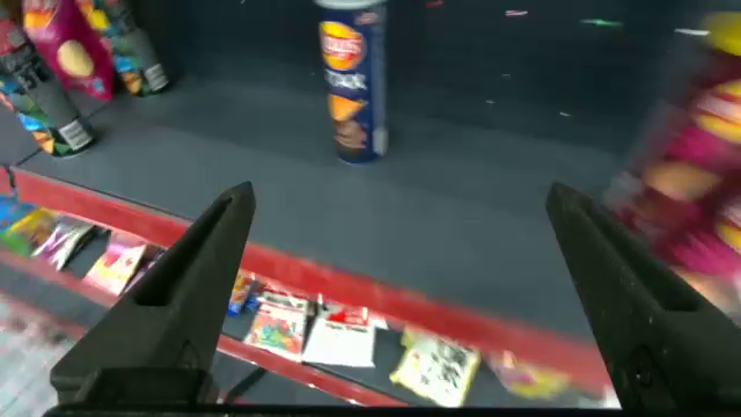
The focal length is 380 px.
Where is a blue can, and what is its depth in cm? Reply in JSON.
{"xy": [351, 86], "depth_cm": 41.2}
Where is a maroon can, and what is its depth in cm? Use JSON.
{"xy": [695, 174], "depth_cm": 35.0}
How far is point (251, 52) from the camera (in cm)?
62.5
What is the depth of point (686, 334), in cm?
7.0
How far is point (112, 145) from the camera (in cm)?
55.9
